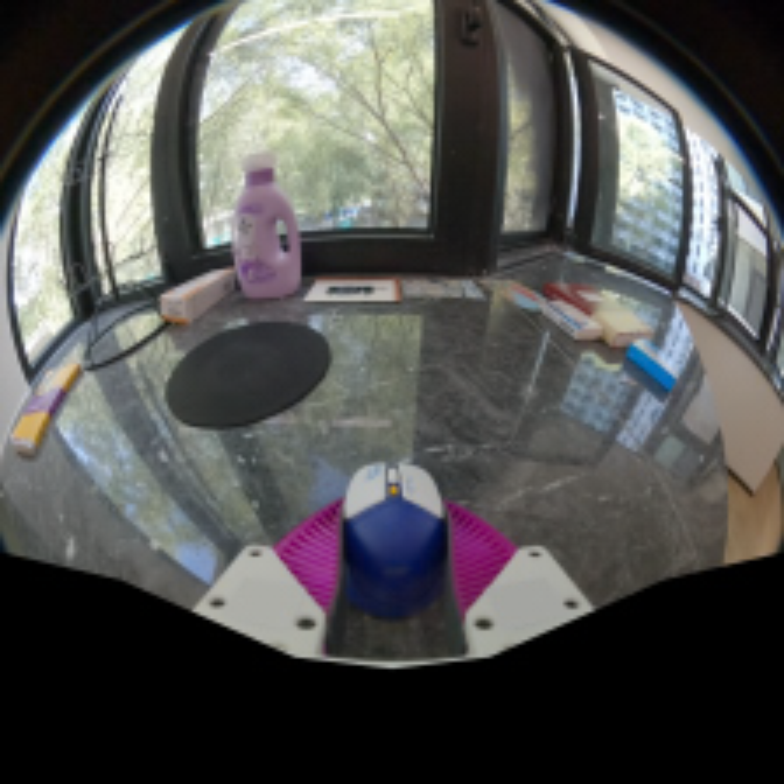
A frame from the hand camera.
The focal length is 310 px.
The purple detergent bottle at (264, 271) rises 0.25 m from the work surface.
